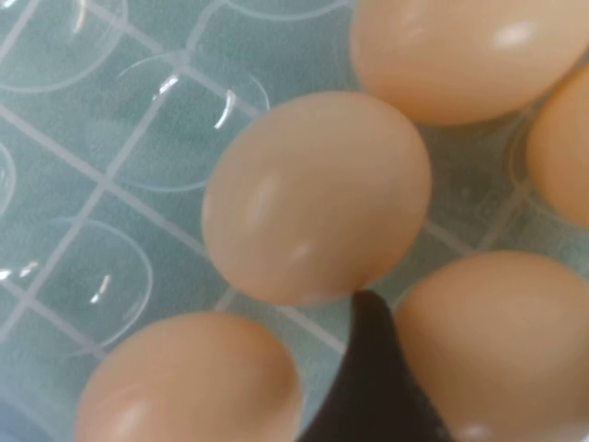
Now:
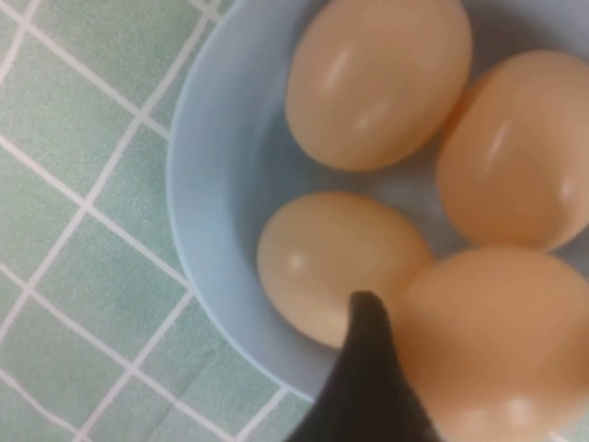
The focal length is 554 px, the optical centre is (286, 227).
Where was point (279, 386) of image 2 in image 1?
out of view
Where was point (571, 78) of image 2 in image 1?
out of view
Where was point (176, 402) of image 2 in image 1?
out of view
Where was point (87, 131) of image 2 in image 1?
out of view
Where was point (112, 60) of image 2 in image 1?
out of view
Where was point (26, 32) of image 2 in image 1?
out of view
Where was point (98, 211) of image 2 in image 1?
out of view
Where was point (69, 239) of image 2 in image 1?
out of view
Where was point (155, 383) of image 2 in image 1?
out of view
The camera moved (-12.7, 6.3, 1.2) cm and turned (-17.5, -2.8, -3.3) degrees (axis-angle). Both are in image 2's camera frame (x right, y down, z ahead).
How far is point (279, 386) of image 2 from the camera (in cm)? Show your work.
Match in image 1: out of view, so can't triangulate
Depth ≈ 20.2 cm
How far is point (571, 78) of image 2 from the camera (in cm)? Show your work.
Match in image 1: out of view, so can't triangulate
Depth ≈ 13.0 cm
